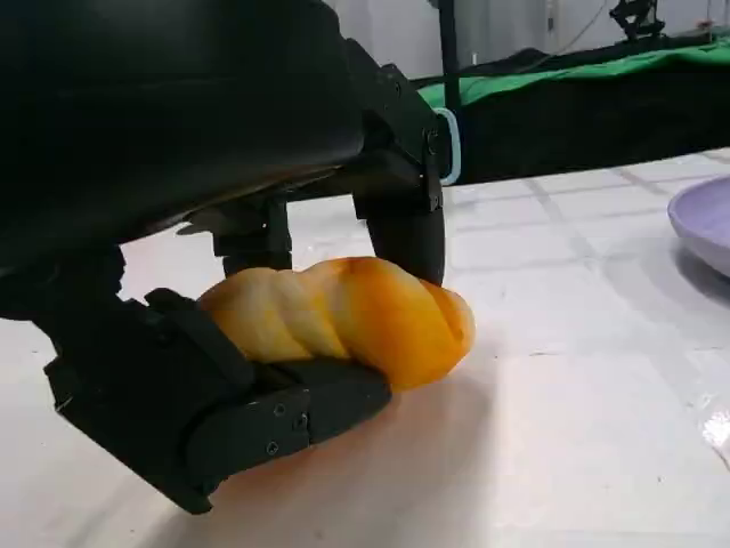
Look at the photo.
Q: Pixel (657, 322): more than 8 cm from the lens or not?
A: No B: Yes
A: B
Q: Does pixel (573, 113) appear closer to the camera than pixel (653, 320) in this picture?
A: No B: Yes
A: A
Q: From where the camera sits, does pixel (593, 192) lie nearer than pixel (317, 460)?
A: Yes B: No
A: B
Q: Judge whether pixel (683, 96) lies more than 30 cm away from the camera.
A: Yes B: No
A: A
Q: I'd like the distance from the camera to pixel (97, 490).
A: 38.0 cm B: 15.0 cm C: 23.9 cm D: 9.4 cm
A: B
